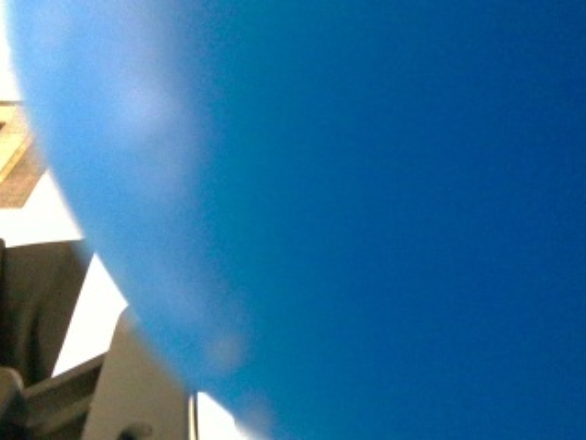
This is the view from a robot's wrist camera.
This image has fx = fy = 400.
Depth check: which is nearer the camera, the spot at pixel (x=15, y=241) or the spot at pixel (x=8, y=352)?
spot at pixel (x=8, y=352)
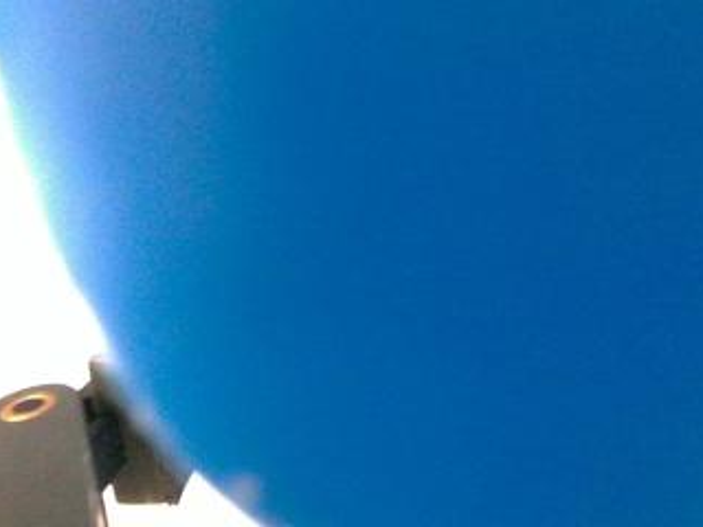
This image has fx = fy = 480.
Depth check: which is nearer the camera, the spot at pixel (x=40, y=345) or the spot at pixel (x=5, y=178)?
spot at pixel (x=40, y=345)
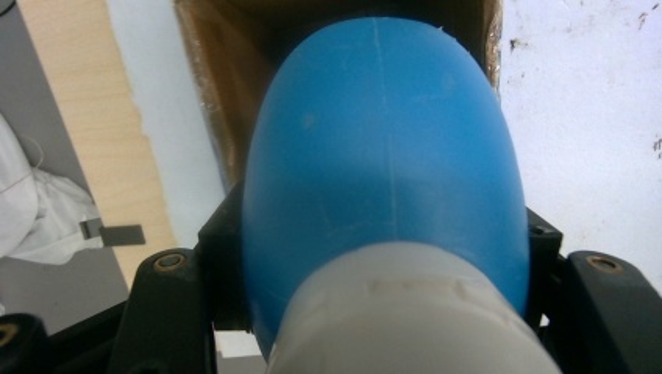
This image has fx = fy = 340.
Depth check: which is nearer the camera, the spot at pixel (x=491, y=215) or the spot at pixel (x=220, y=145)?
spot at pixel (x=491, y=215)
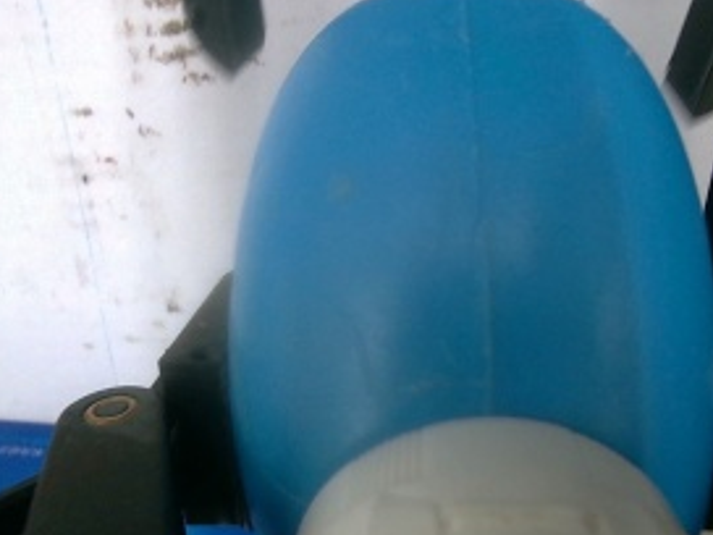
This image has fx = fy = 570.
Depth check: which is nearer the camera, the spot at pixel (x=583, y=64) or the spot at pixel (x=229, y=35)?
spot at pixel (x=583, y=64)
